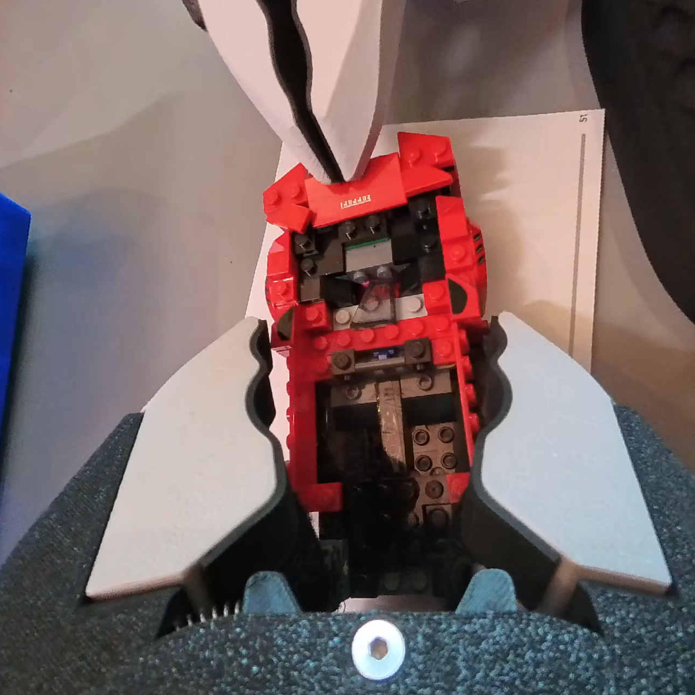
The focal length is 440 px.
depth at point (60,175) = 246 mm
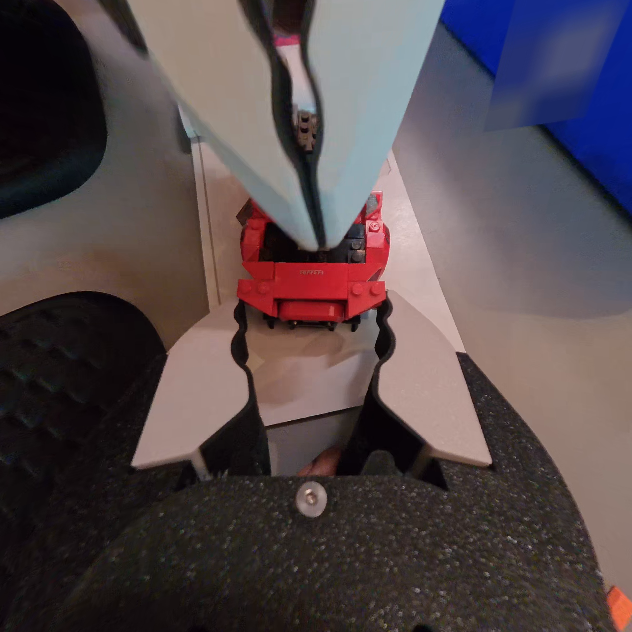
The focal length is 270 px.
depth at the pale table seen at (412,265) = 153 mm
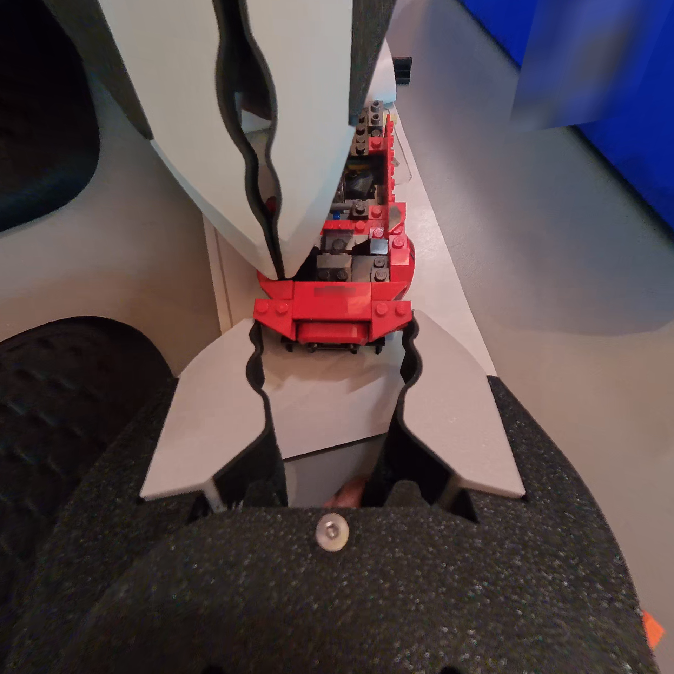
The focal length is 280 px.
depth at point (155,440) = 70 mm
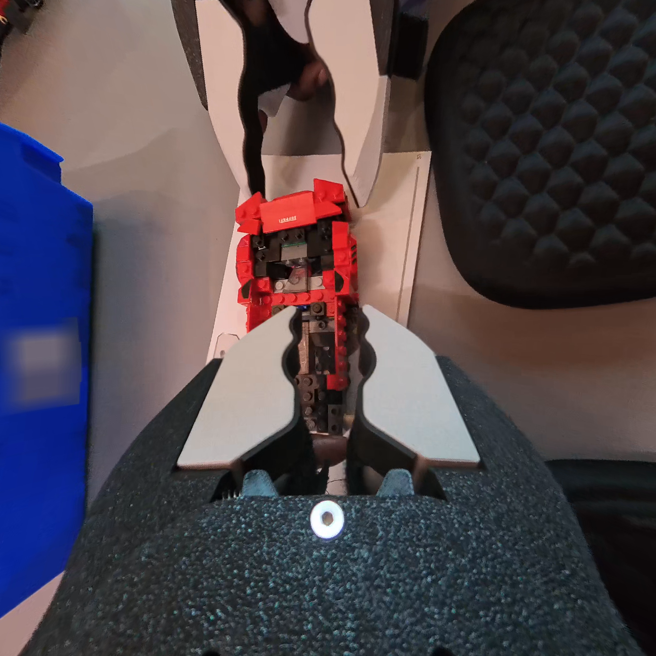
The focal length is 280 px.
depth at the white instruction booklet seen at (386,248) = 168 mm
